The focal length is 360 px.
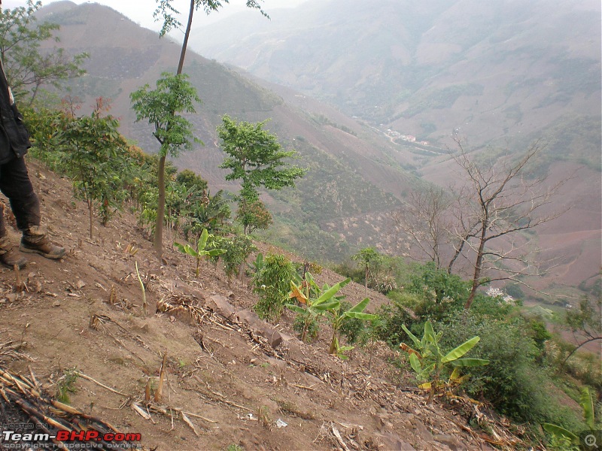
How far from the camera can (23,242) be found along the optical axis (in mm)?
3174

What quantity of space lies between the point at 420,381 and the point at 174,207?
8797 mm

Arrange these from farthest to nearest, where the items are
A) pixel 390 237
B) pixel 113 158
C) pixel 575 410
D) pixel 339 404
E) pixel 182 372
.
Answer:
pixel 390 237 → pixel 575 410 → pixel 113 158 → pixel 339 404 → pixel 182 372

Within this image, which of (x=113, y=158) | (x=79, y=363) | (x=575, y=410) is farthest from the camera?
(x=575, y=410)

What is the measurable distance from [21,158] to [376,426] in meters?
4.14

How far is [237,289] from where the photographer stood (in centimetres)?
895

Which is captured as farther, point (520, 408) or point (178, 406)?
point (520, 408)

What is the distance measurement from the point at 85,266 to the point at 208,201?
314 inches

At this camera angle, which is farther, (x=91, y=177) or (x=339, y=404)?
(x=91, y=177)

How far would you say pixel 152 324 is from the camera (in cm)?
344

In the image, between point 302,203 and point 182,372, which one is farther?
point 302,203

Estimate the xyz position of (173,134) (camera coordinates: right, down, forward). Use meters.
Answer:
(-2.38, -1.71, 6.71)

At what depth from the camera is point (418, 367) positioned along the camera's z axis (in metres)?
5.82

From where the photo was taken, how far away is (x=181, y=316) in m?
3.96

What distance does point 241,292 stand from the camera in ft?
28.8

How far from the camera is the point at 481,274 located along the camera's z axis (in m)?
14.1

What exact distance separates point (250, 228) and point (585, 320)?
1467cm

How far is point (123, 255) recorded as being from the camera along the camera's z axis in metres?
5.34

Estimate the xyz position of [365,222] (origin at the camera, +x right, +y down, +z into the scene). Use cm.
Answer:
(729, -30, 4075)

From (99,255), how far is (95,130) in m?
1.90

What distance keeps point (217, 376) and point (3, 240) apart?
204cm

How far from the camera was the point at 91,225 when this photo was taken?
593 cm

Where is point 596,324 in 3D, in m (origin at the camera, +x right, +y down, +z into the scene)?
(12.30, 4.12, 14.97)
